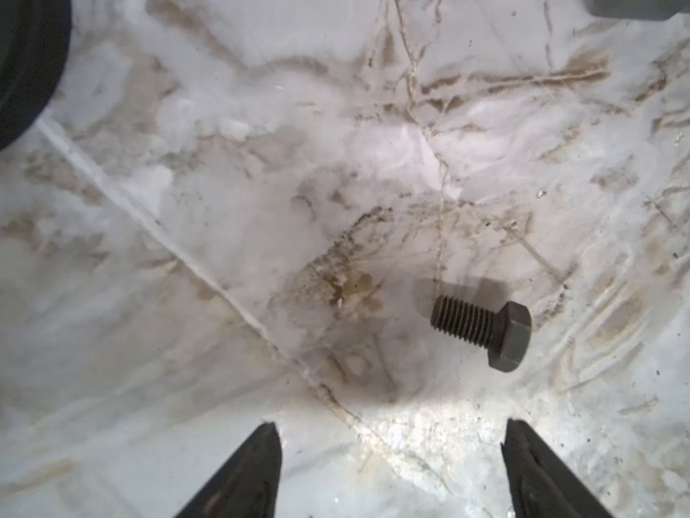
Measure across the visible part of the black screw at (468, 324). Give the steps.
Real size ≈ 3.5 cm
Opposite edges: (432, 314), (528, 342)
Size in pixels = √((528 − 432)² + (342 − 314)²) = 100 px
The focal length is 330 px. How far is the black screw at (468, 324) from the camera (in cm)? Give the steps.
Distance from the camera = focal length × real size ÷ size in pixels = 330 × 3.5 ÷ 100 = 11.6 cm
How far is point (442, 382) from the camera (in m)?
0.135
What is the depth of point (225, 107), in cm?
12.7
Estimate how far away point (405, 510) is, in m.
0.136
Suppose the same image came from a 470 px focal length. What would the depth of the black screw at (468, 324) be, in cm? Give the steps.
Distance from the camera = focal length × real size ÷ size in pixels = 470 × 3.5 ÷ 100 = 16.4 cm
